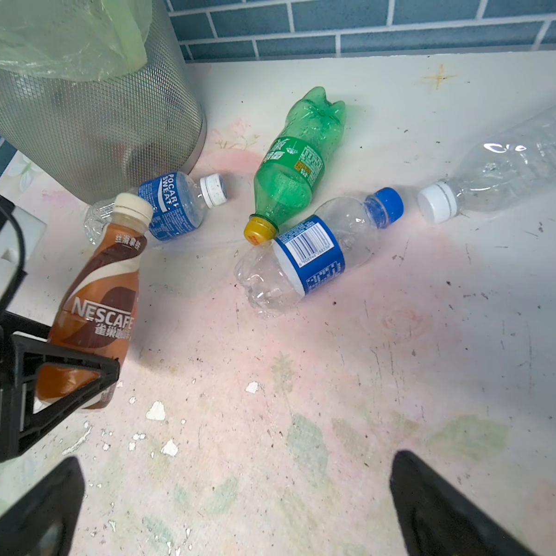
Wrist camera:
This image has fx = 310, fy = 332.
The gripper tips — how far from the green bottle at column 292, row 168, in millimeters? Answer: About 259 millimeters
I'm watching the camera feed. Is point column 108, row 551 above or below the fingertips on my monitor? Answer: Below
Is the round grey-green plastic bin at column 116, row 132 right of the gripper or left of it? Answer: Left
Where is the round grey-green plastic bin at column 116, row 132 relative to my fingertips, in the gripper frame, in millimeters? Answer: Left: 119 millimeters, up: 79 millimeters, forward: 305 millimeters
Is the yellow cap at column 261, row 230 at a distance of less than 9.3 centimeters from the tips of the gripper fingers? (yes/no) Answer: No
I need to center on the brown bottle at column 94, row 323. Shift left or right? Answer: Left
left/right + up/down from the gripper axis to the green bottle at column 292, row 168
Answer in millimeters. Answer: Right: 59 millimeters, up: 51 millimeters
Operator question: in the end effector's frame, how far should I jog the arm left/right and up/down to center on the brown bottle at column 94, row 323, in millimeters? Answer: Left: 102 millimeters, down: 39 millimeters
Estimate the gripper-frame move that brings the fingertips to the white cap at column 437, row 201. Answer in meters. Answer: Right: 0.178 meters, up: 0.031 meters, forward: 0.210 meters
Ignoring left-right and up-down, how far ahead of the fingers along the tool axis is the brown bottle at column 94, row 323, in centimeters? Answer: About 13.9 centimeters
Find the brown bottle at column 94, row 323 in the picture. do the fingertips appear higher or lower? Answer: Lower
